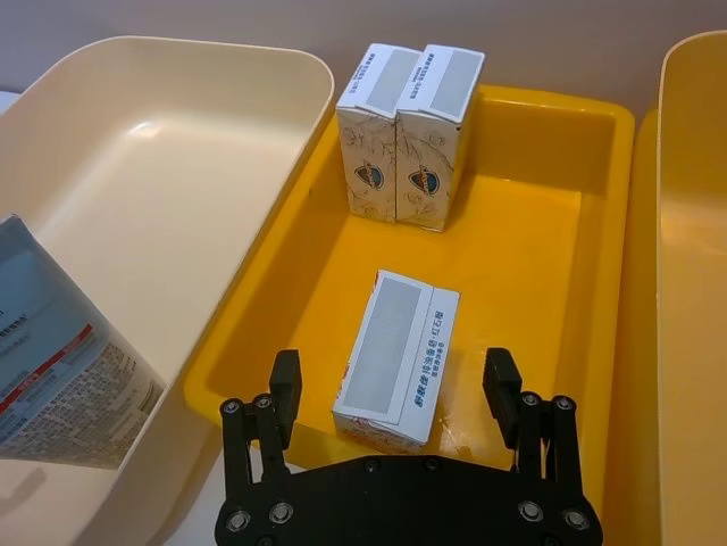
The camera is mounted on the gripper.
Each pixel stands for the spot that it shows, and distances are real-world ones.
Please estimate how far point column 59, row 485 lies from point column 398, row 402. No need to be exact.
9 inches.
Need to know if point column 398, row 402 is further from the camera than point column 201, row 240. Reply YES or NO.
NO.
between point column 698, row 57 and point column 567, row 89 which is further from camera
Point column 567, row 89.
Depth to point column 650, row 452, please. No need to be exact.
5 inches.
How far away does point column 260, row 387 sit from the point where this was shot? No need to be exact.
10 inches.
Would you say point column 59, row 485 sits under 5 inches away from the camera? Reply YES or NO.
NO.
